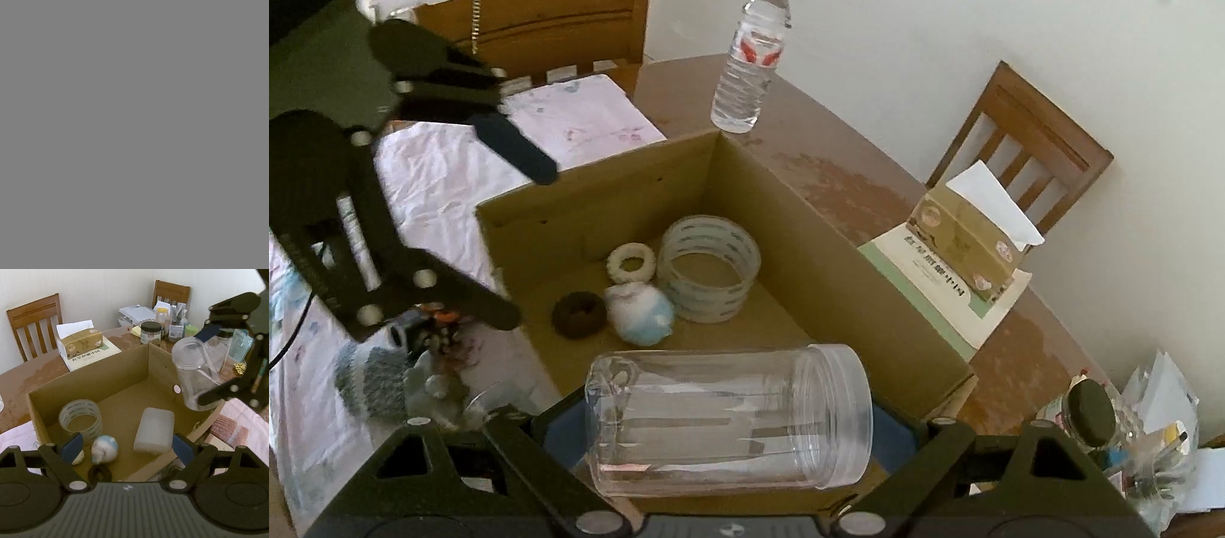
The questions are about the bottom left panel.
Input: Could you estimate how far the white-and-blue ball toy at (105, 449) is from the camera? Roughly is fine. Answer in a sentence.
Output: The white-and-blue ball toy at (105, 449) is at a depth of 26 centimeters.
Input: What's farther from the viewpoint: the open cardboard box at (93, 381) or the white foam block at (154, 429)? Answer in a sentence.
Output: Out of the open cardboard box at (93, 381) and the white foam block at (154, 429), the one further from the camera is the open cardboard box.
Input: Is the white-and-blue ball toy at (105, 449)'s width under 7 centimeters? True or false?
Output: True.
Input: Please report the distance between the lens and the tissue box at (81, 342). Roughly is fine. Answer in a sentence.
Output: Relative to the camera, the tissue box at (81, 342) sits at a depth of 49 centimeters.
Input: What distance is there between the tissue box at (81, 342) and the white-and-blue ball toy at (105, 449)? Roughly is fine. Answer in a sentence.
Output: The tissue box at (81, 342) and the white-and-blue ball toy at (105, 449) are 35 centimeters apart.
